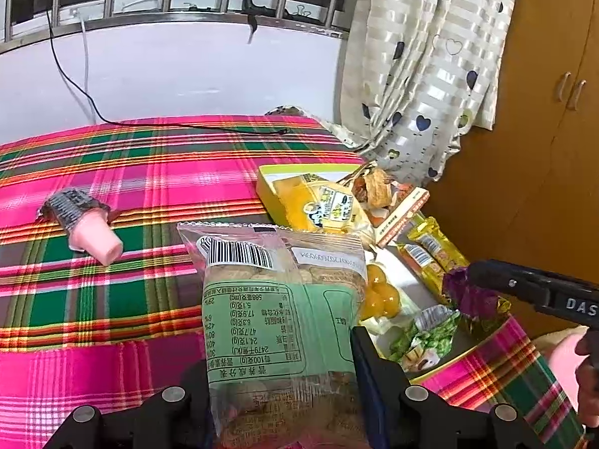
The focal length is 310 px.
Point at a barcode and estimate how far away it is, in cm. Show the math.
Pixel: (240, 253)
Opposite edges: (199, 250), (271, 255)
Span in the image = √((271 − 199)² + (255 − 250)²) = 72 px
Real span ≈ 2.6 cm
Distance = focal length × real span / span in the image = 310 × 2.6 / 72 = 11.2 cm
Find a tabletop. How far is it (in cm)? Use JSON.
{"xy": [42, 322], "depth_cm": 18.6}
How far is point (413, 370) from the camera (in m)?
0.201
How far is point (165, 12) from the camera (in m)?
0.506
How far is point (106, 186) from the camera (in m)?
0.332
